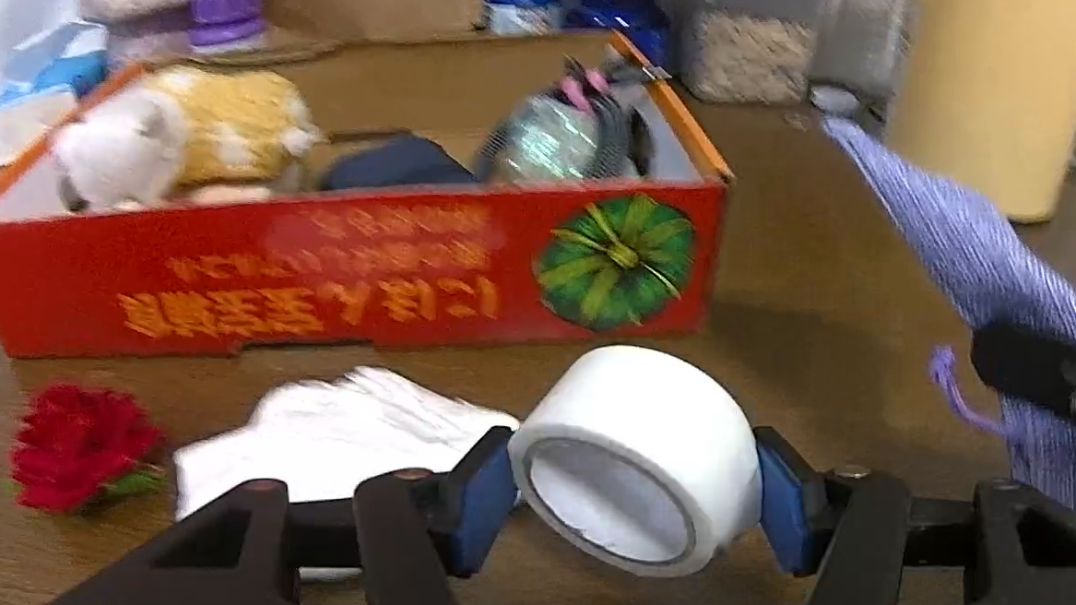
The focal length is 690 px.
(1) If a photographer sorted just the white plush toy and the white tape roll into near and far layers, would the white tape roll go in the foreground or the background?
Solution: The foreground
(2) To tow the white plush toy closer to the centre of the photo, which side of it should the rope be tied to, right or left?
Solution: Right
(3) Sorting the white tape roll and the white plush toy by pixel row counted from the top, largest first, which ends up first in the list: the white tape roll or the white plush toy?
Solution: The white tape roll
(4) If a sheet were pulled sideways across the picture so it covered the white plush toy before the white tape roll, which side would it come from, left or right?
Solution: Left
